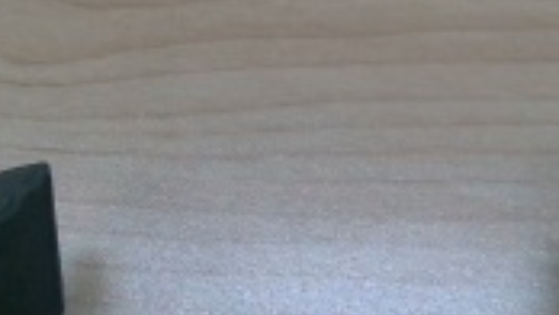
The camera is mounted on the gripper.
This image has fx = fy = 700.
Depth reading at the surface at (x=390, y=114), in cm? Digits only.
12

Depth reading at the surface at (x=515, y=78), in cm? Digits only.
13

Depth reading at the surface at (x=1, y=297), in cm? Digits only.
7

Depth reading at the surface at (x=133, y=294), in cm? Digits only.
11

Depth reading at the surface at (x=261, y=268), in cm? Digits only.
11

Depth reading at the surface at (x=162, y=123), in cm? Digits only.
12

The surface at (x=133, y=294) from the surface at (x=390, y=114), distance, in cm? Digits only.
5

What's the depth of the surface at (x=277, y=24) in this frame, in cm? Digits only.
13

